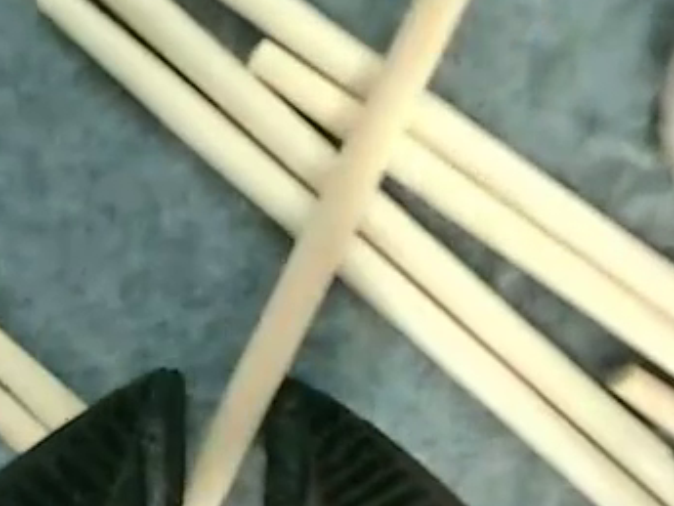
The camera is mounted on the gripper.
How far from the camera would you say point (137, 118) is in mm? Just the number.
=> 112
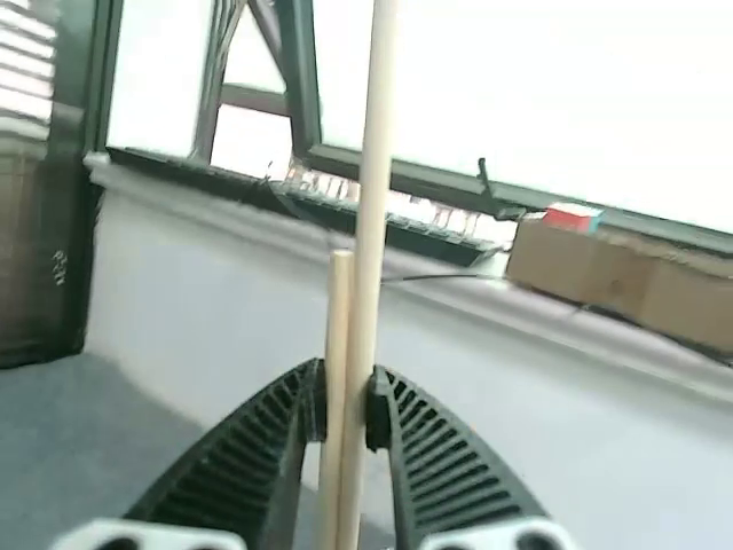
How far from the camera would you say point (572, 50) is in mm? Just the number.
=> 697
